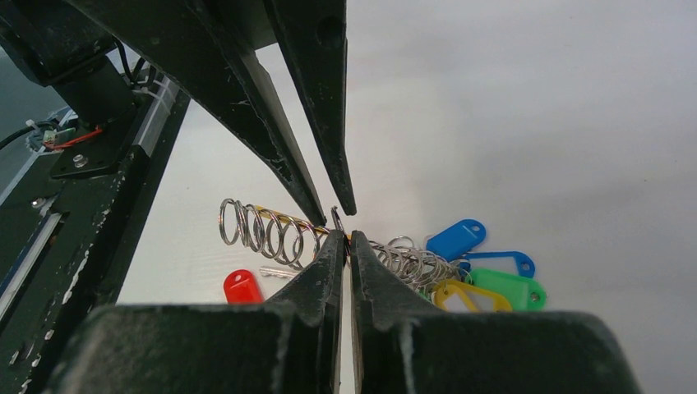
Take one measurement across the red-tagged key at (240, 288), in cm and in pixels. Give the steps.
True size ≈ 2.3 cm
Edge pixels: (225, 294), (257, 283)
Apparent size = sqrt((257 - 225)^2 + (294 - 283)^2) = 34 px
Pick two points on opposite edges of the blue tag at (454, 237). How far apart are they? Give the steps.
True size ≈ 2.2 cm
Edge pixels: (449, 227), (464, 253)
Apparent size = sqrt((464 - 449)^2 + (253 - 227)^2) = 30 px
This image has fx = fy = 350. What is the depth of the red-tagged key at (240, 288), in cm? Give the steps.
Distance = focal length * true size / apparent size = 350 * 2.3 / 34 = 23.7 cm
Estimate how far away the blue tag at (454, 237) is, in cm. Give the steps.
Distance = focal length * true size / apparent size = 350 * 2.2 / 30 = 25.7 cm
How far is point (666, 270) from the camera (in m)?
0.224
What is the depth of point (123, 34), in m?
0.079
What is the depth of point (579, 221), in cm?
25.6
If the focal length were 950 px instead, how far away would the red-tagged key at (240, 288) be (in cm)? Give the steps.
Distance = focal length * true size / apparent size = 950 * 2.3 / 34 = 64.3 cm
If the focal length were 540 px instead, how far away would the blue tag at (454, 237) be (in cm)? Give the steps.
Distance = focal length * true size / apparent size = 540 * 2.2 / 30 = 39.6 cm
